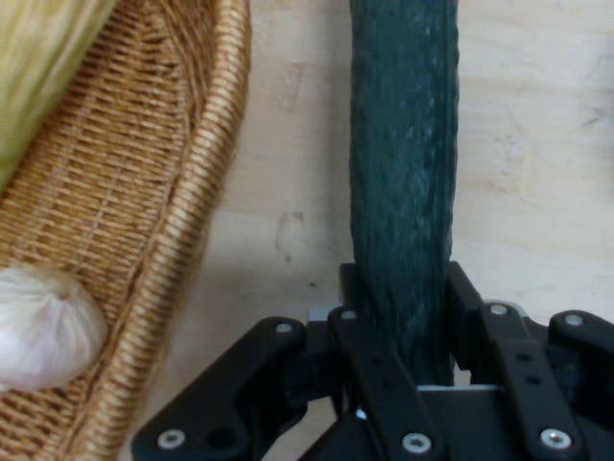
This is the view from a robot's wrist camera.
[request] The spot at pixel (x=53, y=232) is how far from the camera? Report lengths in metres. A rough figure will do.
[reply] 0.25
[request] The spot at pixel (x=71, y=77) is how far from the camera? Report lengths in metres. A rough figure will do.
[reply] 0.23
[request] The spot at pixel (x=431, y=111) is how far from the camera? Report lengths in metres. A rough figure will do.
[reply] 0.16
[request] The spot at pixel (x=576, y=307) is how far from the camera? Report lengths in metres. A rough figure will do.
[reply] 0.22
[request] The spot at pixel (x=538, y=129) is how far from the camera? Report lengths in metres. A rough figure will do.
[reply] 0.24
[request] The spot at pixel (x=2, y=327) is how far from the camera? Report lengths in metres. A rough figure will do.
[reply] 0.20
